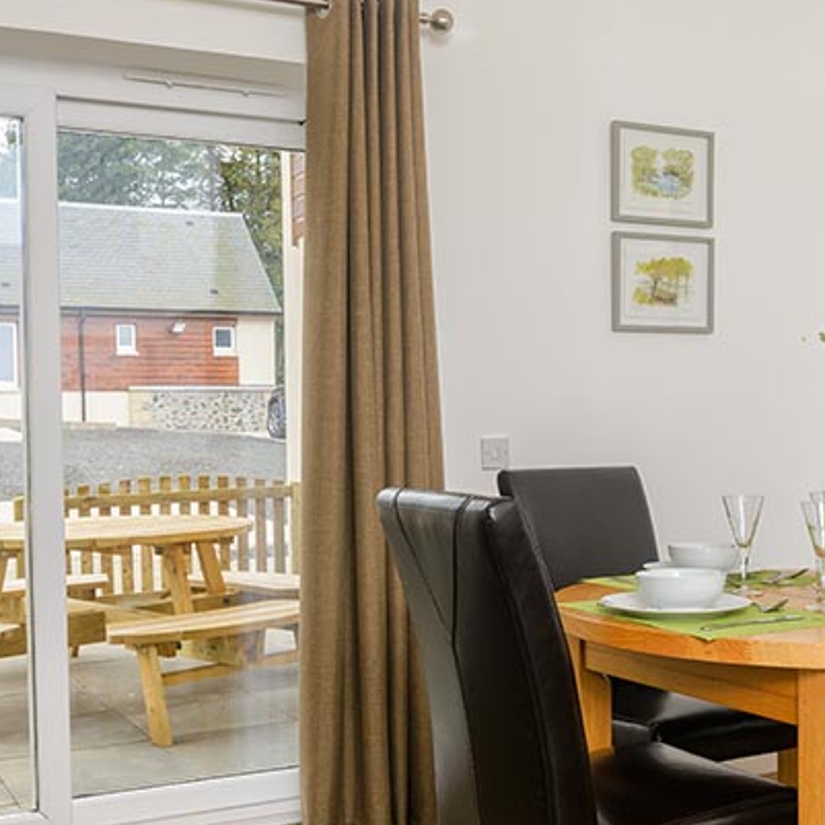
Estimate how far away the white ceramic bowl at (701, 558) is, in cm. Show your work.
Endpoints: (667, 556), (736, 559)
True span ≈ 13.9 cm
Span in pixels = sqrt((736 - 667)^2 + (559 - 556)^2) = 69 px
Focal length ≈ 1220 px
Distance from the camera = focal length * true span / span in pixels = 1220 * 13.9 / 69 = 245.8 cm
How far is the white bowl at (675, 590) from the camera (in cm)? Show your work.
Endpoints: (636, 585), (725, 593)
True span ≈ 15.6 cm
Span in pixels = sqrt((725 - 636)^2 + (593 - 585)^2) = 89 px
Distance from the camera = focal length * true span / span in pixels = 1220 * 15.6 / 89 = 213.8 cm
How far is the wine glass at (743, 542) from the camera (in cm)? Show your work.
Endpoints: (743, 493), (743, 580)
True span ≈ 17.1 cm
Span in pixels = 580 - 493 = 87 px
Distance from the camera = focal length * true span / span in pixels = 1220 * 17.1 / 87 = 239.8 cm
